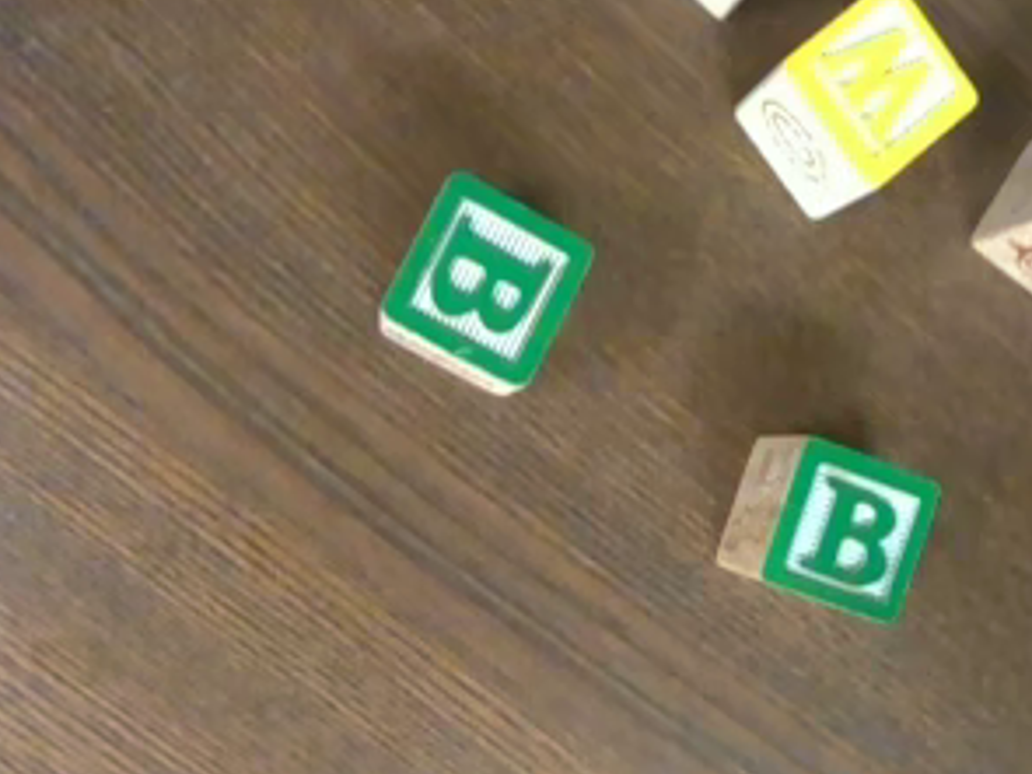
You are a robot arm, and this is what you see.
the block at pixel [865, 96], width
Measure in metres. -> 0.039 m
